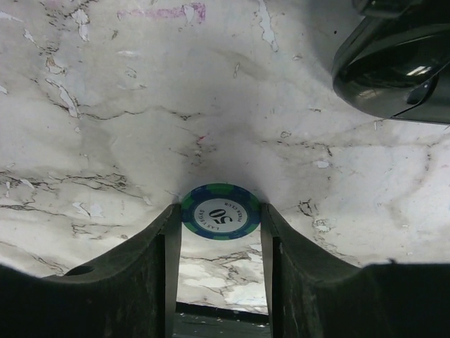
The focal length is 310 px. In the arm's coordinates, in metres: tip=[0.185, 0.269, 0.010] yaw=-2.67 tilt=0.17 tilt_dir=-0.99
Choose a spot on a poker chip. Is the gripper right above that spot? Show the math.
Poker chip: at (219, 205)
Going straight down, the gripper lands at: (223, 209)
Error right in the image ~ -0.001 m
Error up in the image ~ 0.006 m
Image right, in the arm's axes = (cos(yaw), sin(yaw)) = (cos(-2.67), sin(-2.67)) = (-0.891, -0.454)
Image up, in the arm's axes = (-sin(yaw), cos(yaw)) = (0.454, -0.891)
Move = error right * image right + error up * image up = -0.001 * (-0.891, -0.454) + 0.006 * (0.454, -0.891) = (0.004, -0.005) m
Target = tip + move = (0.185, 0.269) + (0.004, -0.005) = (0.189, 0.264) m
Length of the move = sqrt(0.004**2 + (-0.005)**2) = 0.006 m
Lined up (within 0.02 m)? 0.006 < 0.02, so yes
